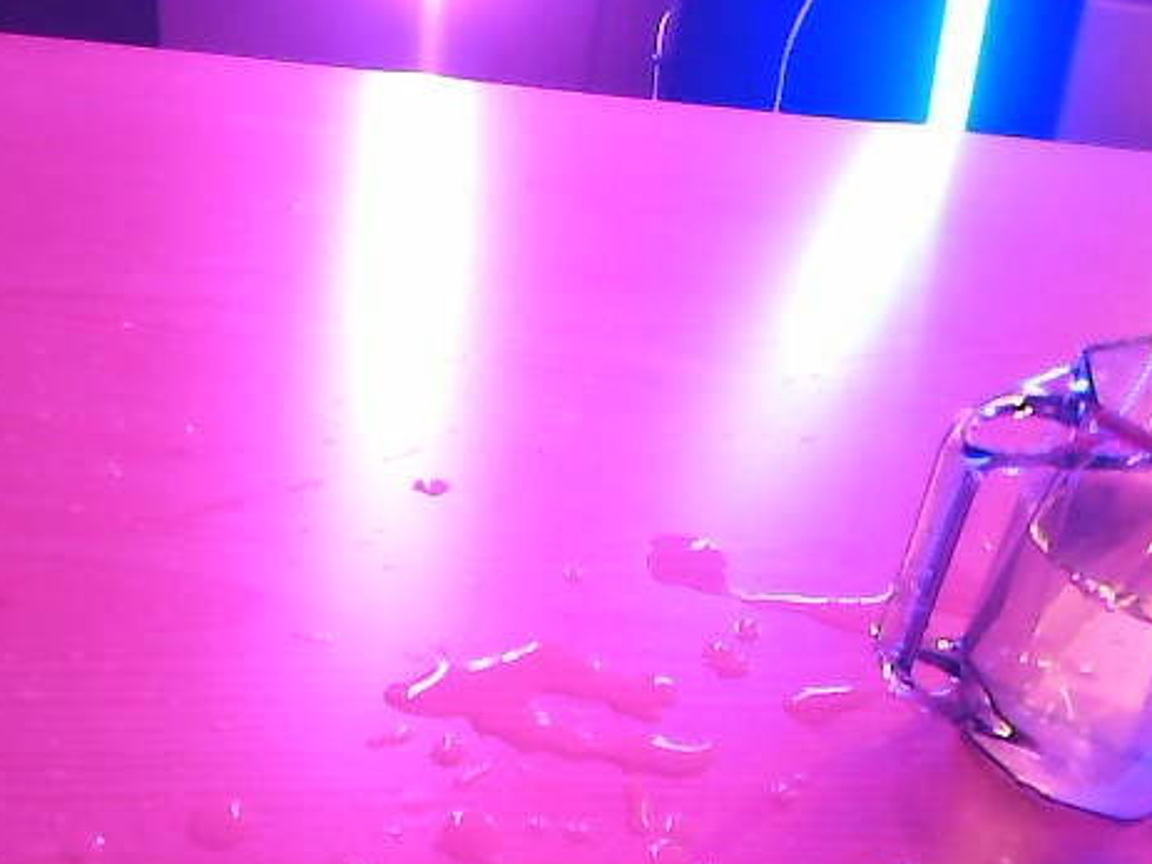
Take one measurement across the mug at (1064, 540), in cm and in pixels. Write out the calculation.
True span ≈ 11.3 cm
Opposite edges: (1064, 364), (1064, 805)
Span in the image = 805 − 364 = 441 px
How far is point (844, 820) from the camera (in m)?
0.286
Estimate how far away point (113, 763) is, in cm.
27.6
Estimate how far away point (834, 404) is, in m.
0.473
